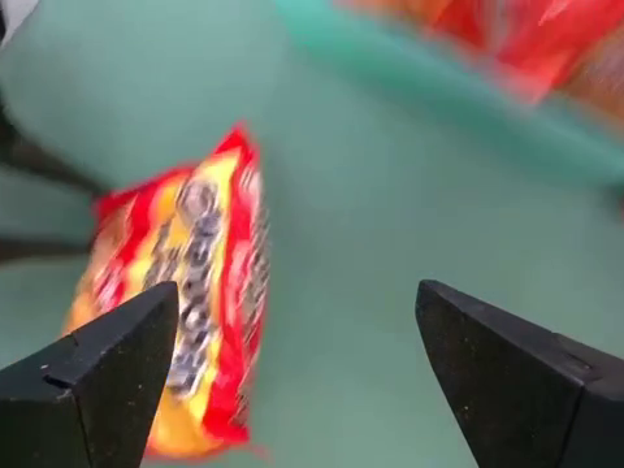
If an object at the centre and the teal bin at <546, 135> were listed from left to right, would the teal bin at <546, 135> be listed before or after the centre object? after
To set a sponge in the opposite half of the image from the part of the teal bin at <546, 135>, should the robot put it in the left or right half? left
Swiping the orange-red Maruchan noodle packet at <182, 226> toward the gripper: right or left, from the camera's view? right
